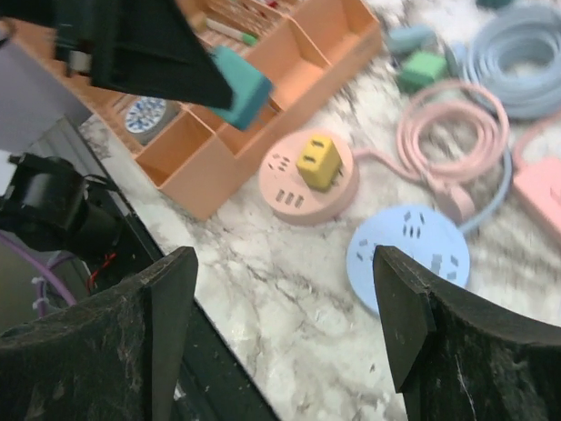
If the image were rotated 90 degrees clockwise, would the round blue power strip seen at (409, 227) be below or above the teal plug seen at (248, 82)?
Below.
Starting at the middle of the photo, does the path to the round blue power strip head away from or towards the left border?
Away from.
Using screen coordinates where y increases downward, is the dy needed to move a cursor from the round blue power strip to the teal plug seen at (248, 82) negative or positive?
Negative.
